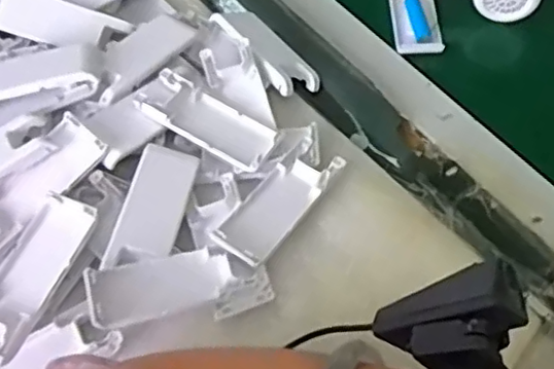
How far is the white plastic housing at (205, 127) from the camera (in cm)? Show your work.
Opposite edges: (143, 86), (266, 158)
True size ≈ 10.3 cm
Size in pixels = sqrt((266 - 143)^2 + (158 - 86)^2) = 143 px
Focal length ≈ 660 px
Distance = focal length * true size / size in pixels = 660 * 10.3 / 143 = 47.5 cm
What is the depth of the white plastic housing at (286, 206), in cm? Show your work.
Opposite edges: (339, 157), (242, 262)
True size ≈ 9.7 cm
Size in pixels = sqrt((339 - 242)^2 + (262 - 157)^2) = 143 px
Distance = focal length * true size / size in pixels = 660 * 9.7 / 143 = 44.8 cm
